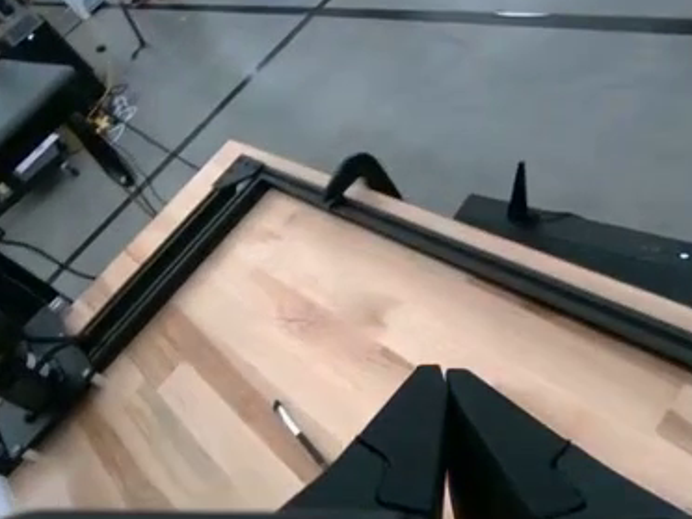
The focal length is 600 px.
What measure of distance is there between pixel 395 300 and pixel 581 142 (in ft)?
4.67

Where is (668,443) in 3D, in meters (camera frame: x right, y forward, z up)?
(0.207, 0.368, -0.118)

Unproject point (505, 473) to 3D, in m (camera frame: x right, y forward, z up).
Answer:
(0.018, 0.064, -0.024)

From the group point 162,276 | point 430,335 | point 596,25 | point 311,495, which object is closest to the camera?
point 311,495

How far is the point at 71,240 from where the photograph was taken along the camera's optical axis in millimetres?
2975

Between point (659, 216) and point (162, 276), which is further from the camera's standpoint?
point (659, 216)

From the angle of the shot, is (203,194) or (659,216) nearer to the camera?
(203,194)

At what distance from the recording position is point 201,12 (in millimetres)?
4204

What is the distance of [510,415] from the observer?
0.08 meters

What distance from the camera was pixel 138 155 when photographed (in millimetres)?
3243

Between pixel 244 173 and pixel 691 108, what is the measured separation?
140.7cm

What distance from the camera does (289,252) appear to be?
69.2cm

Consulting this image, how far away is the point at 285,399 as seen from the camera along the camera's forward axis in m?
0.56

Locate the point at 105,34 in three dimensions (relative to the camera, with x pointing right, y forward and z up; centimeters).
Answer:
(-185.0, 486.9, 173.3)

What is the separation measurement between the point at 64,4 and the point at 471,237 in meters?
5.78

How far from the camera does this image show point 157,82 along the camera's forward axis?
3.77m

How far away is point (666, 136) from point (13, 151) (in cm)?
155.5

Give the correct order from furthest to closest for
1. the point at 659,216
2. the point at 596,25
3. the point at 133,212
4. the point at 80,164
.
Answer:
the point at 80,164, the point at 133,212, the point at 596,25, the point at 659,216

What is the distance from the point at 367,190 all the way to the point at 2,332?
16.56 inches

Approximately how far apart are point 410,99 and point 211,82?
4.704 ft

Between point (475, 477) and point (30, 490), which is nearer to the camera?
point (475, 477)

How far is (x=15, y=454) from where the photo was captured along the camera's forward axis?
0.68 m

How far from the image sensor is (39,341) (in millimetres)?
735
